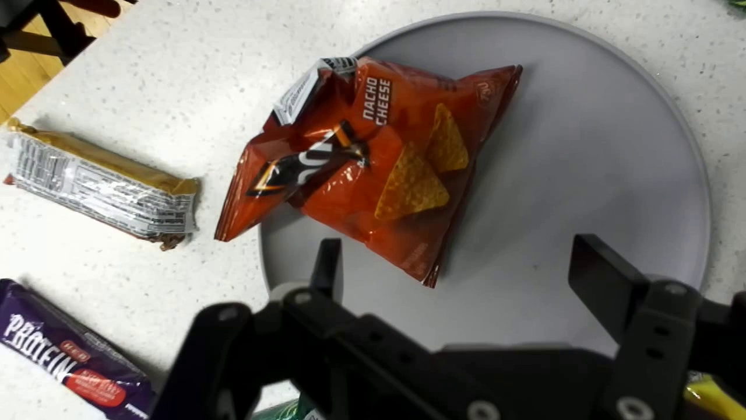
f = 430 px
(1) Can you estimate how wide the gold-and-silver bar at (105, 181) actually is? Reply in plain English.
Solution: A gripper closing on the gold-and-silver bar at (105, 181) needs an opening of about 4.3 centimeters.
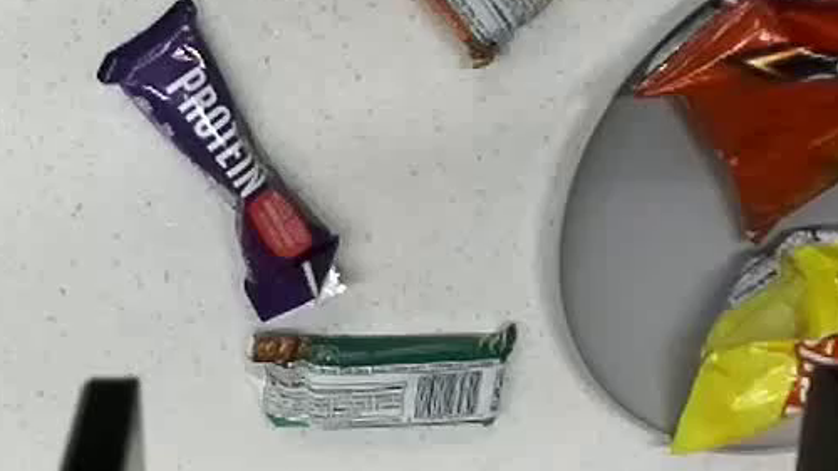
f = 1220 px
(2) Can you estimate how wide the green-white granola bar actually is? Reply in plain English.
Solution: A gripper closing on the green-white granola bar needs an opening of about 4.5 centimeters.
